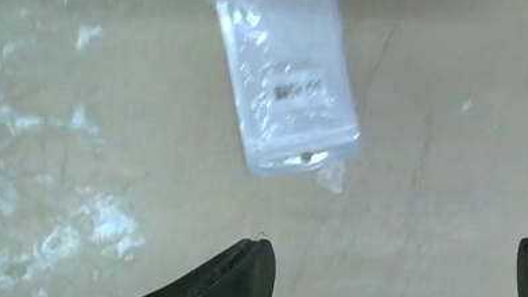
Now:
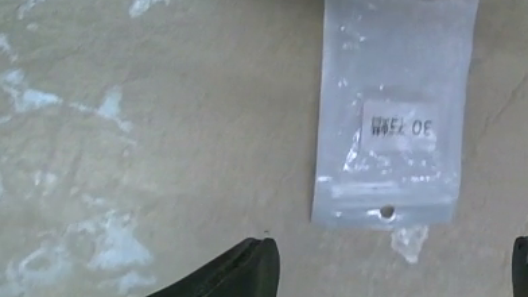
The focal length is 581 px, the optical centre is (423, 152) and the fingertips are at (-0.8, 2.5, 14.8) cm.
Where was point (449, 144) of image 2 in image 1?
[341, 95]
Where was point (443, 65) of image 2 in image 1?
[321, 37]
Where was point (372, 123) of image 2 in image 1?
[275, 92]
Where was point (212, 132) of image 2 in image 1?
[158, 122]
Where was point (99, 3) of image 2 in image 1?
[52, 45]
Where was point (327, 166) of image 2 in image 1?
[250, 130]
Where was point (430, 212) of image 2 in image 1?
[340, 151]
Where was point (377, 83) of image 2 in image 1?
[272, 60]
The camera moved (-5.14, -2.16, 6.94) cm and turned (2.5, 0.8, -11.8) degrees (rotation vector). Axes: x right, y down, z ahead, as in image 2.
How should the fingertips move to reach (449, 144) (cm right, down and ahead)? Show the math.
Same point in image 1: (341, 95)
Lens distortion: small
Corrected for the turn = (341, 95) rotated by (-2.5, -0.8, 11.8) degrees = (344, 104)
Parallax in x = 344 - 449 = -105 px
Pixels from centre = 344 - 423 = -79 px
Depth = (focal length * move right - pixels from centre * move ahead) / parallax = (581 * (-5.14) - (-79) * 6.94) / (-105) = (-2986.34 - (-548.26)) / (-105) = -2438.08 / (-105) = 23.2 cm
Right of the camera = (x - centre x) * depth / focal length = (449 - 423) * 23.2 / 581 = 1.0 cm
Down from the camera = (y - centre y) * depth / focal length = (144 - 152) * 23.2 / 581 = -0.3 cm
From the fingertips = (right, down, depth) - fingertips = (1.0, -0.3, 23.2) - (-0.8, 2.5, 14.8) = (1.8, -2.8, 8.4) cm
Between the fingers? no
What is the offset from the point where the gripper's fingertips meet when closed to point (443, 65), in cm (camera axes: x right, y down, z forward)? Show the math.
Same point in image 1: (321, 37)
Lens distortion: small
Corrected for the turn = (321, 37) rotated by (-2.5, -0.8, 11.8) degrees = (337, 44)
Parallax in x = 337 - 443 = -106 px
Pixels from centre = 337 - 423 = -86 px
Depth = (focal length * move right - pixels from centre * move ahead) / parallax = (581 * (-5.14) - (-86) * 6.94) / (-106) = (-2986.34 - (-596.84)) / (-106) = -2389.5 / (-106) = 22.5 cm
Right of the camera = (x - centre x) * depth / focal length = (443 - 423) * 22.5 / 581 = 0.8 cm
Down from the camera = (y - centre y) * depth / focal length = (65 - 152) * 22.5 / 581 = -3.4 cm
From the fingertips = (right, down, depth) - fingertips = (0.8, -3.4, 22.5) - (-0.8, 2.5, 14.8) = (1.6, -5.9, 7.7) cm
Between the fingers? no
